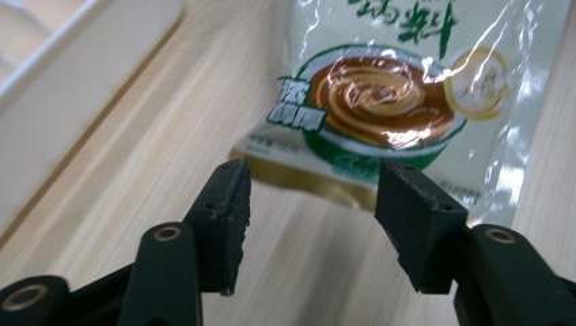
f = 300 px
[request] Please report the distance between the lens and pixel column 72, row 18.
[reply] 0.127 m
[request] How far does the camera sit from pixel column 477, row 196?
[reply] 0.122 m
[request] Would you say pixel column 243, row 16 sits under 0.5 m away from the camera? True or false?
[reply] true
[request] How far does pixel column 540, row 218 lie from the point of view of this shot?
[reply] 0.124 m
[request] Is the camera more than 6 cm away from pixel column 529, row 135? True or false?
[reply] true
